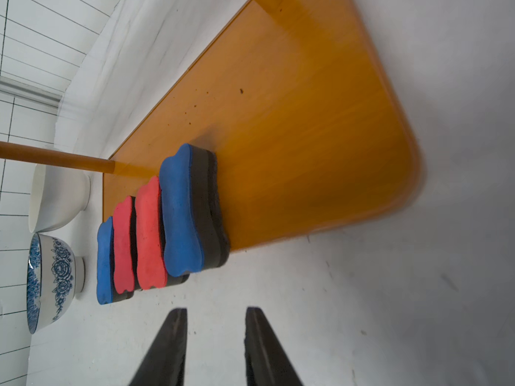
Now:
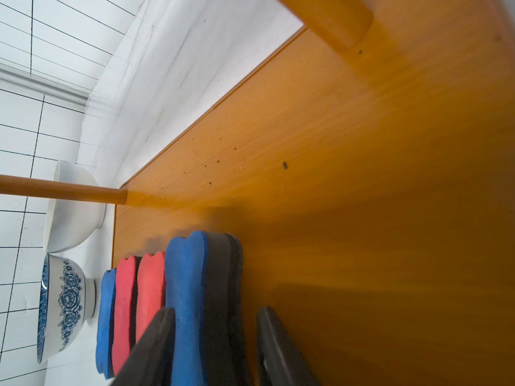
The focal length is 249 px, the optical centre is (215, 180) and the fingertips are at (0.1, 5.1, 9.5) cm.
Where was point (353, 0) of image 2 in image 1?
out of view
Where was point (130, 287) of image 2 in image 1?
[128, 217]
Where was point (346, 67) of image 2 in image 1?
[273, 21]
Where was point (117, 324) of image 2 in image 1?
[117, 254]
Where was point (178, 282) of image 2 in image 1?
[171, 184]
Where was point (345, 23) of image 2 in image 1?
out of view
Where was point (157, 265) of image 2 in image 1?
[152, 186]
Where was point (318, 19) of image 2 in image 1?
out of view
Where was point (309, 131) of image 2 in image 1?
[255, 66]
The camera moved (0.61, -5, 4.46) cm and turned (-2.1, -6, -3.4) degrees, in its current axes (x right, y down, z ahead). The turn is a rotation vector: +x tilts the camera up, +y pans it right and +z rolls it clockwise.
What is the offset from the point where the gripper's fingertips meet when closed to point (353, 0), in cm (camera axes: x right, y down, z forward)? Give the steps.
Match in image 1: out of view, so can't triangulate
Estimated depth ≈ 7.9 cm
Right of the camera ≈ 4.4 cm
Down from the camera ≈ -5.3 cm
From the fingertips = (right, down, depth) - fingertips = (4.4, -5.3, 7.9) - (0.1, 5.1, 9.5) = (4.3, -10.4, -1.6) cm
Between the fingers? no
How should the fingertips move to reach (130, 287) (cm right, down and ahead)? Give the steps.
Match in image 1: (128, 217)
Lens distortion: small
With the camera's turn undone = (128, 217) rotated by (2.1, 6, 3.4) degrees = (155, 202)
Parallax in y = 202 - 287 = -85 px
Pixels from centre = 202 - 180 = 22 px
Depth = (focal length · move down - pixels from centre · move ahead) / parallax = (249 · (-5) - 22 · 4.46) / (-85) = (-1245 - 98.12) / (-85) = -1343.12 / (-85) = 15.8 cm
Right of the camera ≈ -5.4 cm
Down from the camera ≈ 6.3 cm
From the fingertips = (right, down, depth) - fingertips = (-5.4, 6.3, 15.8) - (0.1, 5.1, 9.5) = (-5.5, 1.2, 6.3) cm
Between the fingers? no
